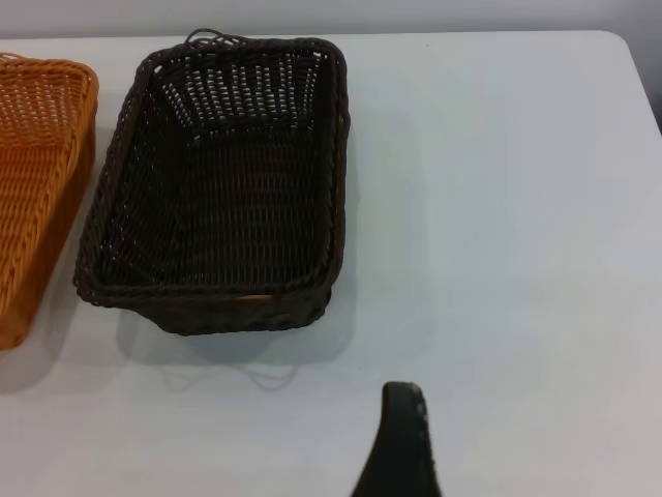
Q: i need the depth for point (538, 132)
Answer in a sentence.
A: Seen from the camera, point (538, 132) lies at a depth of 63.2 cm.
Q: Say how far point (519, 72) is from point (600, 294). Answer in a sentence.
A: Going straight from point (519, 72) to point (600, 294) covers 27.4 cm.
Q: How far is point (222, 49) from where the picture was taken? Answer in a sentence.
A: Along the camera's viewing axis, point (222, 49) is 58.1 cm out.
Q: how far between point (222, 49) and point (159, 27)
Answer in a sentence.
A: Taking depth into account, point (222, 49) and point (159, 27) are 21.6 cm apart.
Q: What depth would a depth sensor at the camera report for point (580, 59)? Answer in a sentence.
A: Looking through the camera, point (580, 59) is about 68.8 cm away.
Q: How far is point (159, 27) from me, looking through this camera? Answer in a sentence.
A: The distance from the camera to point (159, 27) is 75.3 cm.
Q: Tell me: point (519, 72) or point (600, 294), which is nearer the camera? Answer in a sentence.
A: Of point (519, 72) and point (600, 294), the shallower in depth is point (600, 294).
